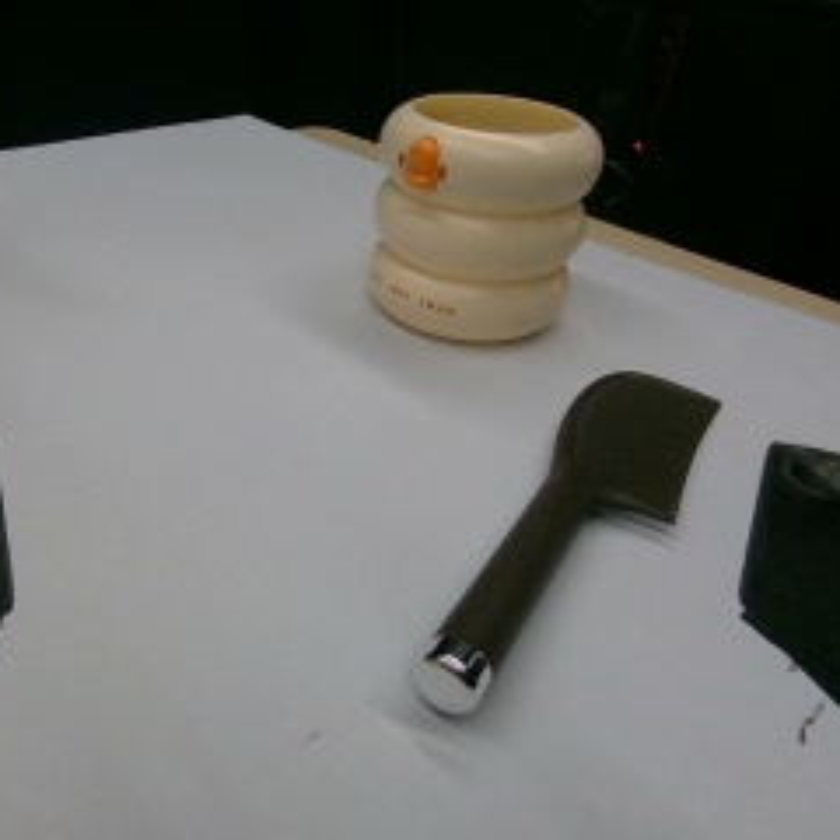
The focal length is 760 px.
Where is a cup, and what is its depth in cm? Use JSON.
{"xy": [484, 215], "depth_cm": 33.3}
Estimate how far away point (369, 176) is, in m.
0.582
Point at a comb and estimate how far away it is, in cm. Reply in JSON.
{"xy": [572, 519], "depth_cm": 25.1}
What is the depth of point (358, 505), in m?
0.272
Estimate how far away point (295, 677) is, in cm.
21.1
